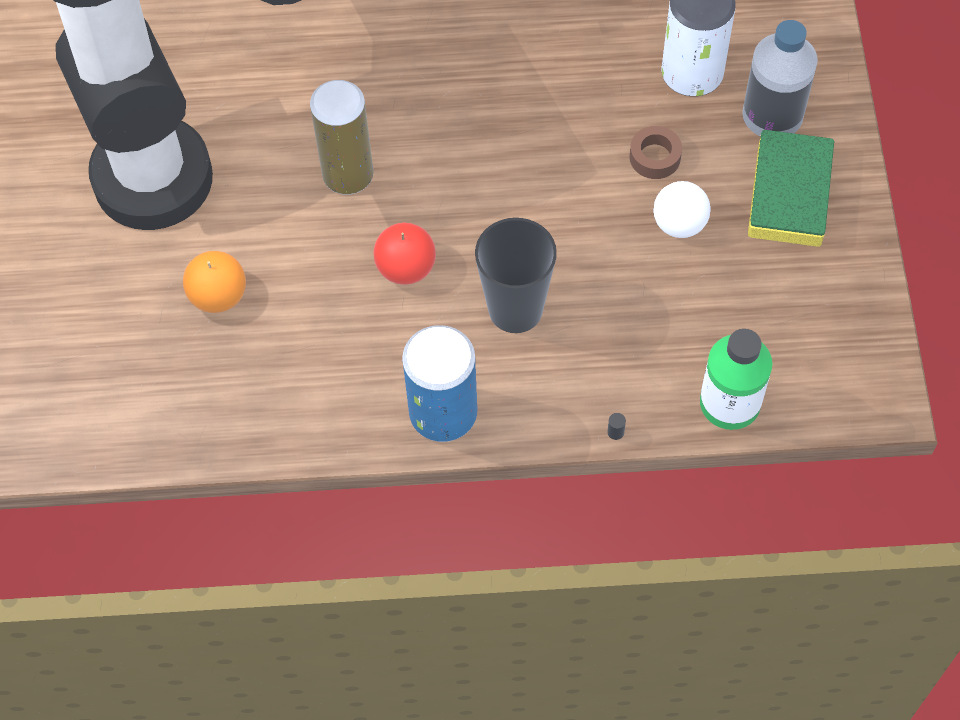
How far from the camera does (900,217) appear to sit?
2608 millimetres

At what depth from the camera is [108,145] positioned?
1704 millimetres

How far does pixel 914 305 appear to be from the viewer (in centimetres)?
254.3

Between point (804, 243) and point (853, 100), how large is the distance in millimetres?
188

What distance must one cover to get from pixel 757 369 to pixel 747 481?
79.8cm

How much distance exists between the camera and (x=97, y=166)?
6.038ft

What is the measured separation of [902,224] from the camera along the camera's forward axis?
2.60m

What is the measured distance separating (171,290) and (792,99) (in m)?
0.65

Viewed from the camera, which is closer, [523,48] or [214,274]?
[214,274]

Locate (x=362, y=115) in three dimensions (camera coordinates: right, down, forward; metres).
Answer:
(-0.114, -0.238, 1.758)

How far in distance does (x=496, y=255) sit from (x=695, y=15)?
31.9cm

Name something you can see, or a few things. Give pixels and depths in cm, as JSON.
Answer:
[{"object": "cup", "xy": [515, 264], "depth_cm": 177.3}, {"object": "sponge", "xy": [791, 188], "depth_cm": 182.2}]

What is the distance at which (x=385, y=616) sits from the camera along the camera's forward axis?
154.3cm

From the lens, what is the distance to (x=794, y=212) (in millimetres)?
1809

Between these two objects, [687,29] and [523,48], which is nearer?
[687,29]

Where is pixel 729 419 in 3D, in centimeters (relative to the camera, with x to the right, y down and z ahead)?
(23.7, 5.6, 171.4)

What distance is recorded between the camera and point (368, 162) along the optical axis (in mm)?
1831

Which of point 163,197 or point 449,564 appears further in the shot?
point 449,564
